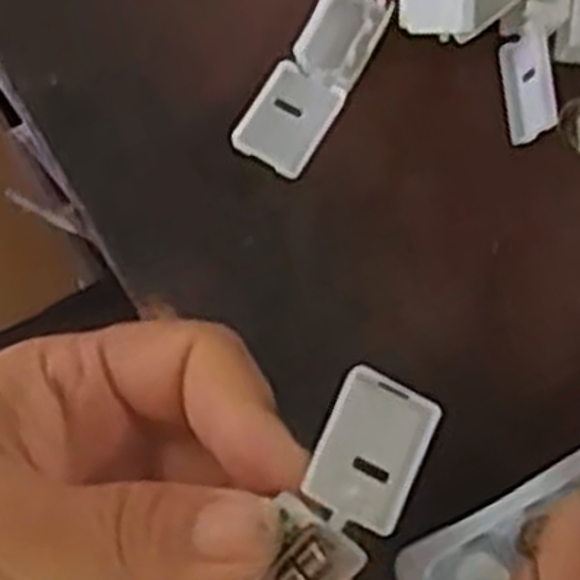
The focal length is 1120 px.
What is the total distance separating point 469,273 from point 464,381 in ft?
0.090

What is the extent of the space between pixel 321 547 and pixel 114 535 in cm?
3.9

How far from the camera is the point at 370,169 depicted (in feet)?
0.953

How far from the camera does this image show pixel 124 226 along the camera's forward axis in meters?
0.290

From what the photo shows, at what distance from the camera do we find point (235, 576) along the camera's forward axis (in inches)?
8.23

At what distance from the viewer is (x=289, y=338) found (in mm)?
284

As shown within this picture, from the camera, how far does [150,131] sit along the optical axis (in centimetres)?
29.2

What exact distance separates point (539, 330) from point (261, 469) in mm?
99

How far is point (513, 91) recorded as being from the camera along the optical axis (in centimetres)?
29.3

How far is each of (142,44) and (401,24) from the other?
69 mm

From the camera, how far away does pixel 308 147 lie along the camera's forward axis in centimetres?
28.0

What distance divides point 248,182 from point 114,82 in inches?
1.80

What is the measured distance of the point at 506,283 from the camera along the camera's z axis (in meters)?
0.289

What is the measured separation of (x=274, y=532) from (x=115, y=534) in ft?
0.099

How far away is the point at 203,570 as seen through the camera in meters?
0.209

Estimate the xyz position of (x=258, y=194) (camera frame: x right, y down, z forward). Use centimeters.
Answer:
(-0.8, -2.5, 28.9)

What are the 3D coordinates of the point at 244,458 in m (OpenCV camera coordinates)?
(-0.009, 0.033, 0.223)

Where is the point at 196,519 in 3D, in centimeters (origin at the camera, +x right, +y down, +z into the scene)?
(-1.7, 4.2, 21.1)
